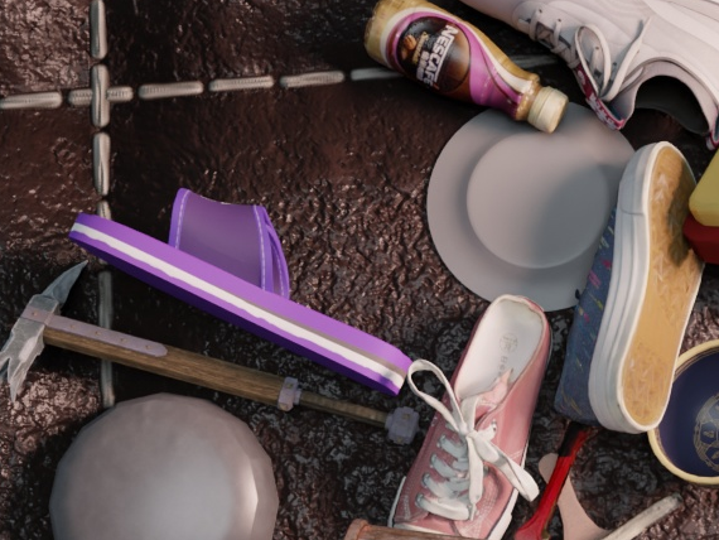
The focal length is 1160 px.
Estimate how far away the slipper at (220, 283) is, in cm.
88.0
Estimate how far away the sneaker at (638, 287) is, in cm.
88.6
